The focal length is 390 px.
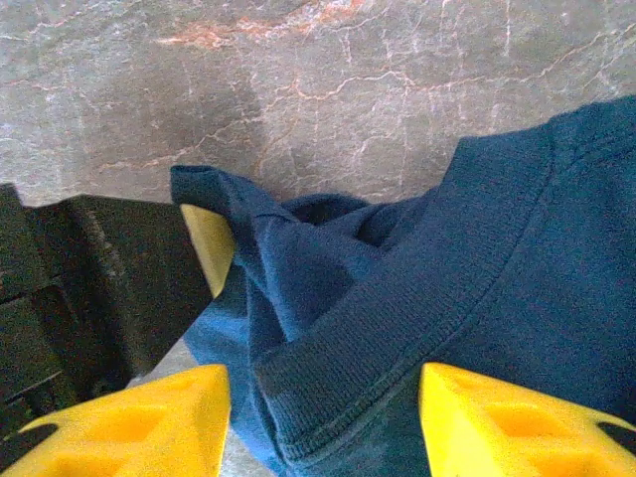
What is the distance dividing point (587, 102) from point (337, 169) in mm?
90

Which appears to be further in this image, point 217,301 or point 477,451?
point 217,301

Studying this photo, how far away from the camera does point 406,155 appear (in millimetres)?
150

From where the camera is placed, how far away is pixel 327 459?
0.084 meters

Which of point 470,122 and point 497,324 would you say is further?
point 470,122

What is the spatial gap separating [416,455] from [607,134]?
0.097 m

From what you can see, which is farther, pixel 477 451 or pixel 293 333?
pixel 293 333

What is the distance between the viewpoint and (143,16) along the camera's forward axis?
17.2cm

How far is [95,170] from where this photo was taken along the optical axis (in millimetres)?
194

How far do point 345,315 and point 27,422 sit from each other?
7.1 cm

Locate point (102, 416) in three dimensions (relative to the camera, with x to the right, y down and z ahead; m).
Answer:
(-0.039, 0.032, 0.068)

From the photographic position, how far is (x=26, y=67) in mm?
196

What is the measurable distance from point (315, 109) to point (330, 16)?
0.116 ft

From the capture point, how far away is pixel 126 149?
187 mm

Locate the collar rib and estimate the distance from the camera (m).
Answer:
(397, 329), 0.086 m

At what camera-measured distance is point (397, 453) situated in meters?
0.093

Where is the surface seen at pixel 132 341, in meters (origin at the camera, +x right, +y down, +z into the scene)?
(-0.056, 0.031, 0.114)

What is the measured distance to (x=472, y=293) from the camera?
0.287 ft
